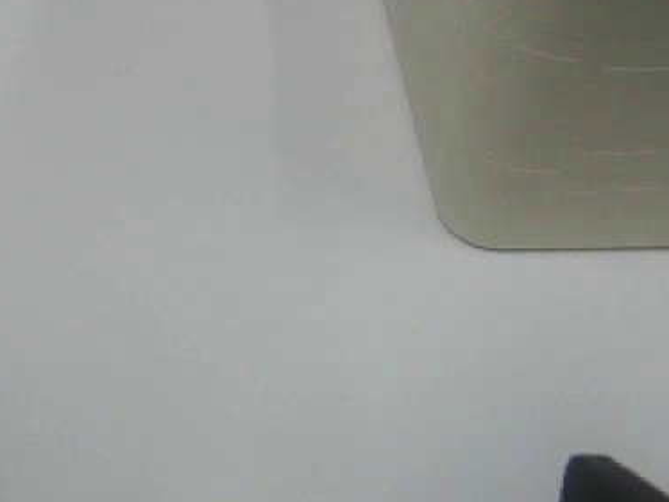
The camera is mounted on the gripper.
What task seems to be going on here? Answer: Unclear; no task is evident
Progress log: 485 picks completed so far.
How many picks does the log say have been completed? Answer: The log says 485 picks have been completed.
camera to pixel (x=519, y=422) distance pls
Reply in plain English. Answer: Around 42.6 centimeters.
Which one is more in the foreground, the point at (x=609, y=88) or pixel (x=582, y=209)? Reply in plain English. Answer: The point at (x=609, y=88) is nearer the lens.
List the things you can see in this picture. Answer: White surface, greyish-beige object, dark tip
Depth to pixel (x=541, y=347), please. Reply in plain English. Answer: 45.7 centimeters.
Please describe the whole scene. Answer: A plain, pale surface fills most of the view. A smooth greyish-beige object with a rounded corner and faint light streaks sits at the upper right. A dark tip, probably part of the gripper, pokes in at the lower right.
